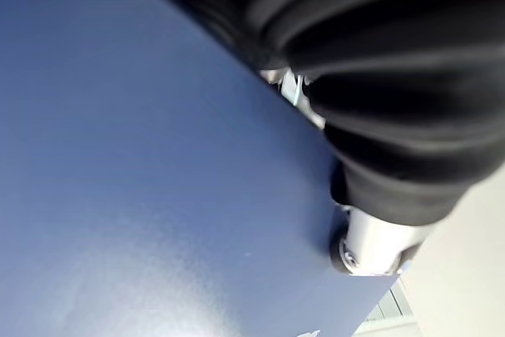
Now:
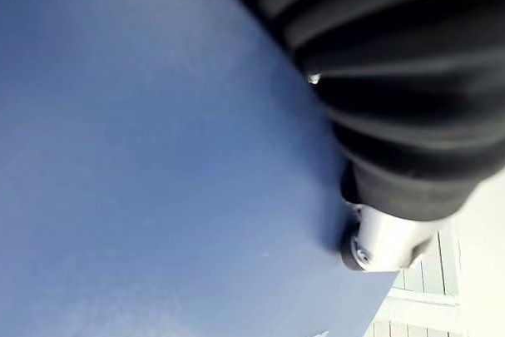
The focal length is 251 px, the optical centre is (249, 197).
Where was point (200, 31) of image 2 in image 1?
out of view
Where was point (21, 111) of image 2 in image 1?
out of view
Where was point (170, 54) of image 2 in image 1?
out of view
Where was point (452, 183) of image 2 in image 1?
on the gripper
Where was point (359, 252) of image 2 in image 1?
on the gripper
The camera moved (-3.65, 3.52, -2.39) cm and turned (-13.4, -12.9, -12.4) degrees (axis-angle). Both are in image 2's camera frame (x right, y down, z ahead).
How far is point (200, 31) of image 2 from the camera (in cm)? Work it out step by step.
Same point in image 1: out of view, so can't triangulate
Estimated depth ≈ 5.1 cm
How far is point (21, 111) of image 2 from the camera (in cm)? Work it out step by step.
Same point in image 1: out of view, so can't triangulate
Estimated depth ≈ 4.3 cm
